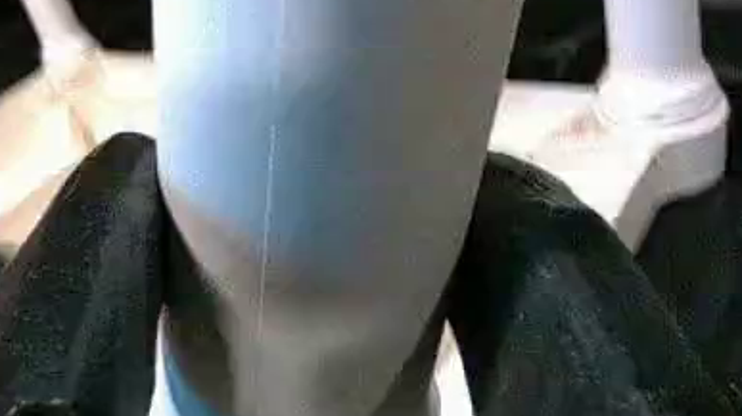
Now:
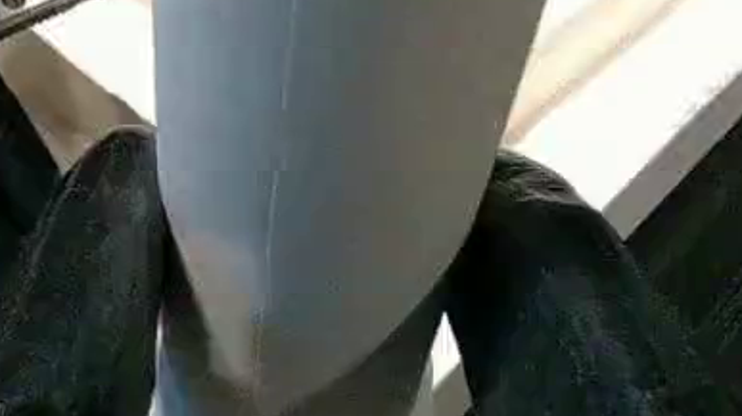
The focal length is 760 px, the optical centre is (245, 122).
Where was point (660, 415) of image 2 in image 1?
on the gripper
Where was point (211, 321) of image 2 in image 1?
moved
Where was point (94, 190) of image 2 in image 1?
on the gripper
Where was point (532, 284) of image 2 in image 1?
on the gripper
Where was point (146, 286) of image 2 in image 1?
on the gripper
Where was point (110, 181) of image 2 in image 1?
on the gripper
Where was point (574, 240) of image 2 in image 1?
on the gripper
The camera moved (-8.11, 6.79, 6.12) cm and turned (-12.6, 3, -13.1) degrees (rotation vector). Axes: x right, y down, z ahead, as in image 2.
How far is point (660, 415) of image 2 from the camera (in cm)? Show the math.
In image 1: it moves with the camera, so can't triangulate
Depth by eye ≈ 5.1 cm
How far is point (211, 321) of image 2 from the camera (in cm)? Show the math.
In image 1: it moved, so can't triangulate
Depth by eye ≈ 7.2 cm
